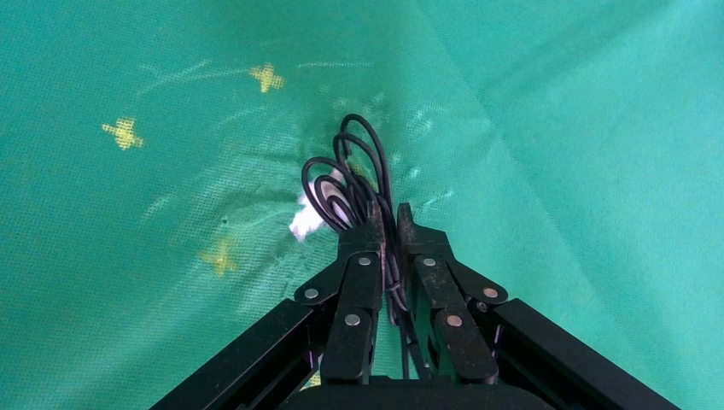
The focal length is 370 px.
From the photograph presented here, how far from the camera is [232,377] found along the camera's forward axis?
7.3 centimetres

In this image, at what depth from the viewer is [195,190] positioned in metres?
0.152

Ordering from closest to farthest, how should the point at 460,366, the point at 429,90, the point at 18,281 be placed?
the point at 460,366 < the point at 18,281 < the point at 429,90

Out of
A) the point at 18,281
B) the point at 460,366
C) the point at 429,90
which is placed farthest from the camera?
the point at 429,90

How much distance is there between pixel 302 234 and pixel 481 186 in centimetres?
9.5

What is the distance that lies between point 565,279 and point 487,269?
5.0 cm

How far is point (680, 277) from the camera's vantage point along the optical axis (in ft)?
0.745

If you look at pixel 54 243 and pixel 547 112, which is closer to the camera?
pixel 54 243

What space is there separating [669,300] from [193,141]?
27.7 cm

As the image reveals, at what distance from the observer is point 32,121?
5.43 inches

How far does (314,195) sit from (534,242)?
0.120 metres

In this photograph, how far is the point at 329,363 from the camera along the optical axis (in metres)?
0.075

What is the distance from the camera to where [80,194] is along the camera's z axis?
0.140 m

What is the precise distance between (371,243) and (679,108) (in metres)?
0.243

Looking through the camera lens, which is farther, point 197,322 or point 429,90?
point 429,90

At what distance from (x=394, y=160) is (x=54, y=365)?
0.155m

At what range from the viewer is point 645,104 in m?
0.232

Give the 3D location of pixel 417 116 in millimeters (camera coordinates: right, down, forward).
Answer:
(26, -46, 186)

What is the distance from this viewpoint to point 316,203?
164 mm

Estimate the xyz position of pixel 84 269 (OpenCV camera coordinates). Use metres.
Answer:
(-0.104, 0.022, 0.137)

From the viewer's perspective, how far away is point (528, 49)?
211mm

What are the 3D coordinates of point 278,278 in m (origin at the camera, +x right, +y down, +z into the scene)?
(-0.036, 0.029, 0.157)

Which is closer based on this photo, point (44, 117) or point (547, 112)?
point (44, 117)
